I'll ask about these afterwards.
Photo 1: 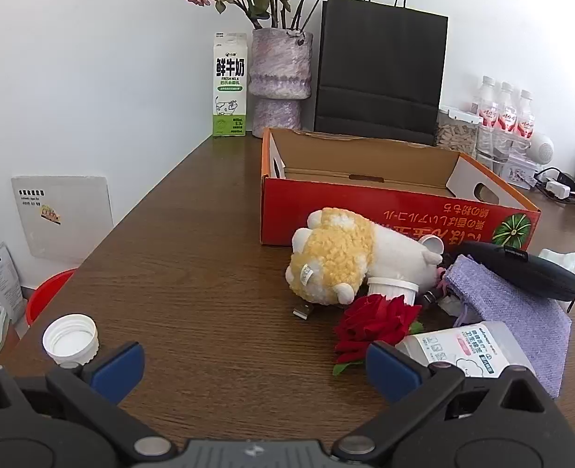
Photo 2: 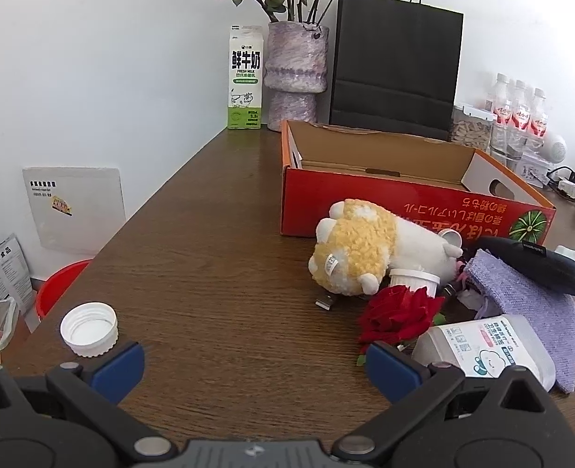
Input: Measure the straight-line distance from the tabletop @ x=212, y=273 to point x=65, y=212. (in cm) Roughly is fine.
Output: Roughly 100 centimetres.
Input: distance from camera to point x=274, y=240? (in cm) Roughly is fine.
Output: Roughly 34 centimetres.
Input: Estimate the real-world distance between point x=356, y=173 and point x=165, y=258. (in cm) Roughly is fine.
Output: Roughly 34 centimetres.
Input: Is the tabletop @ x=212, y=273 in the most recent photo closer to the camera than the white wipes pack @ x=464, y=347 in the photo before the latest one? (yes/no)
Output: No.
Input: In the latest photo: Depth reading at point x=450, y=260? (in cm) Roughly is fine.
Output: Roughly 27 centimetres.
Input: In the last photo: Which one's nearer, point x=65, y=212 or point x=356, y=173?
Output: Point x=356, y=173.
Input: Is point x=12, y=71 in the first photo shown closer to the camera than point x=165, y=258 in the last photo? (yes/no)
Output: No.
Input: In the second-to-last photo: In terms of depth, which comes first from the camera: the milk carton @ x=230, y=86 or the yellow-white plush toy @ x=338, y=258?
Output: The yellow-white plush toy.
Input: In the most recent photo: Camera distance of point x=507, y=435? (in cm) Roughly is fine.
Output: Roughly 5 centimetres.
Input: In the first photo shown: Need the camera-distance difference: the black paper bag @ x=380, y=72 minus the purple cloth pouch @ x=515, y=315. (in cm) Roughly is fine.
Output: Roughly 41 centimetres.
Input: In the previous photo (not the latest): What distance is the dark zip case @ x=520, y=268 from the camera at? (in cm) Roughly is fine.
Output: Roughly 24 centimetres.
